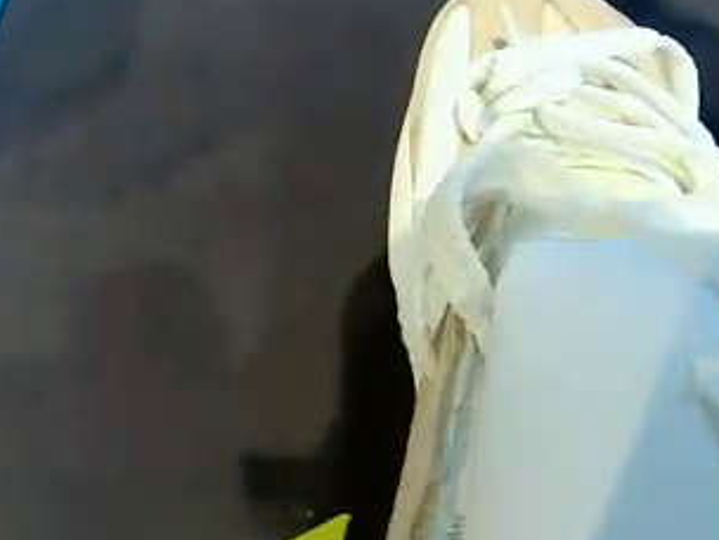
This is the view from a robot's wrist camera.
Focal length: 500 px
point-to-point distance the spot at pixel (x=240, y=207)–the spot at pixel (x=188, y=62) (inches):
3.5
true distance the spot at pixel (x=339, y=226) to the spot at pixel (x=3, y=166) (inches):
8.1
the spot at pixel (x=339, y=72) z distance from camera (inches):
8.0
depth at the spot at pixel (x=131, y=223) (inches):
7.9
